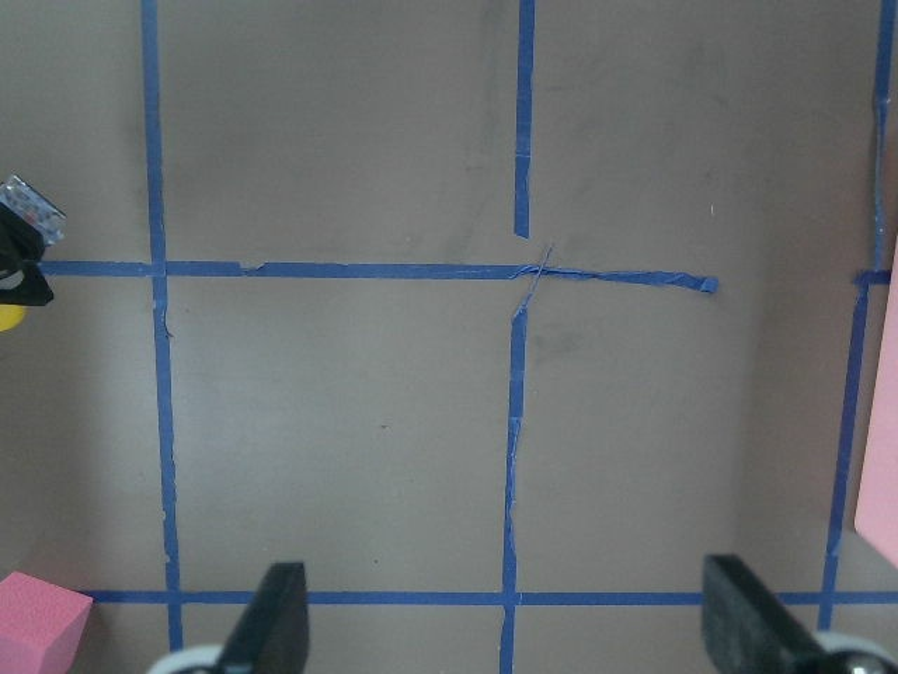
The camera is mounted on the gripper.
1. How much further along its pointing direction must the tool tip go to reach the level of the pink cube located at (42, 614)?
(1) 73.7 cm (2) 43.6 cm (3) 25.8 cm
(3)
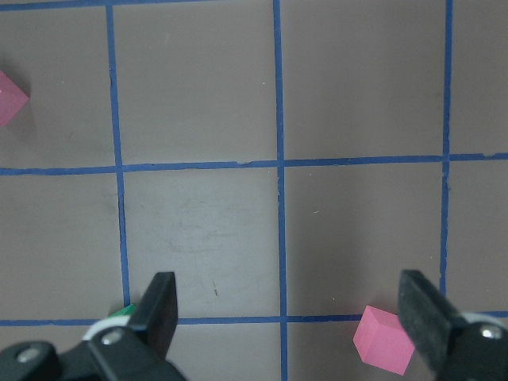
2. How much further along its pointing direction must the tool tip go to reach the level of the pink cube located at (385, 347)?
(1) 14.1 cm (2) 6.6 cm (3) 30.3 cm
(3)
